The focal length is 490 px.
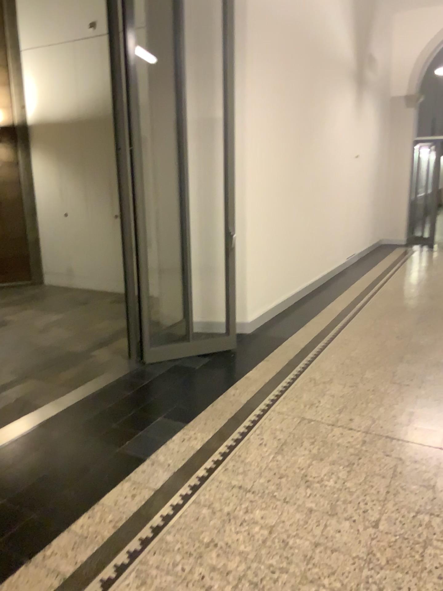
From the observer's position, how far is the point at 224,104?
3887 millimetres

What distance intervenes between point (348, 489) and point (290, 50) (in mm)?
4127

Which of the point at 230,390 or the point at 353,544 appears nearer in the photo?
the point at 353,544

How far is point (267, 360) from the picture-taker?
3.96 m

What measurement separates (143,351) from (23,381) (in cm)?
93

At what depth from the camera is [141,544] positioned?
2.00 m

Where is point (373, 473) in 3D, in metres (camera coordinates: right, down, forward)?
(0.78, 0.93, 2.47)

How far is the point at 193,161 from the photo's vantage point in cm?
443

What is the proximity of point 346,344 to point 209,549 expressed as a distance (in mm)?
2685

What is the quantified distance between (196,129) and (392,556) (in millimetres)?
3597

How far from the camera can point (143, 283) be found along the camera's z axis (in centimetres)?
430

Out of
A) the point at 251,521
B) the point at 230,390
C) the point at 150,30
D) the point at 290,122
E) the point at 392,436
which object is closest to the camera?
the point at 251,521

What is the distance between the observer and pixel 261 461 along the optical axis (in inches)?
101

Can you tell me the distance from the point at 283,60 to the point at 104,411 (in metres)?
3.65

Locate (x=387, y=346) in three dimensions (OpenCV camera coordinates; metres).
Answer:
(1.46, 0.50, 4.25)

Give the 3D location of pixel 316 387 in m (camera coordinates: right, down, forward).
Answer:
(0.68, 0.70, 3.46)

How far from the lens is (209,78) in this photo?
167 inches

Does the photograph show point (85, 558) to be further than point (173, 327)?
No

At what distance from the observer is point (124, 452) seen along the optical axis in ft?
8.77

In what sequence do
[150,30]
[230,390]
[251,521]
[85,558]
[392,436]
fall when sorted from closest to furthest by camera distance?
[85,558] → [251,521] → [392,436] → [230,390] → [150,30]

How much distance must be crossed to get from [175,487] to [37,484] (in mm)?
685

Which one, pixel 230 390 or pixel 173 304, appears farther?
pixel 173 304

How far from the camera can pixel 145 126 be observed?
452 centimetres
